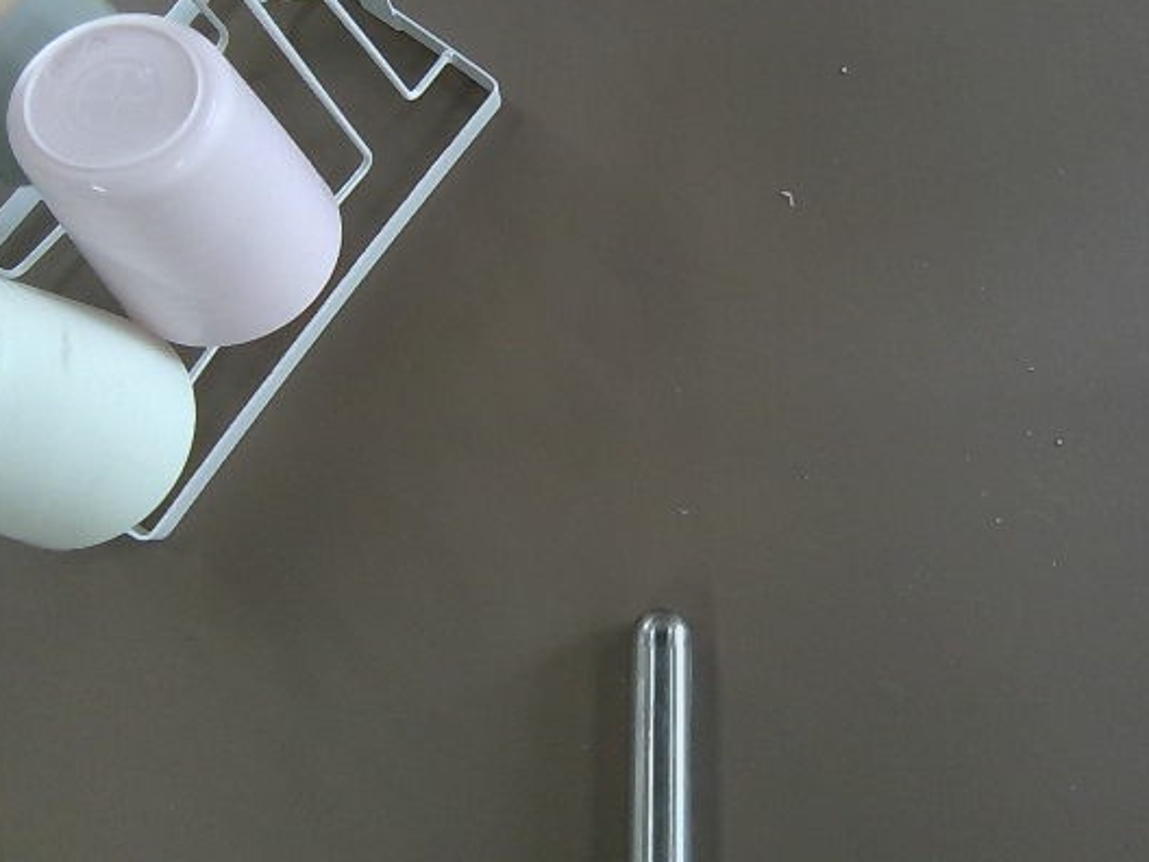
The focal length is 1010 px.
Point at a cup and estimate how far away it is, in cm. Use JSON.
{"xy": [170, 175], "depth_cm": 26.0}
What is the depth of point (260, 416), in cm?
40.8
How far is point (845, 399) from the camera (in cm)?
41.7
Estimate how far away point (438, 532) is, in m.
0.40
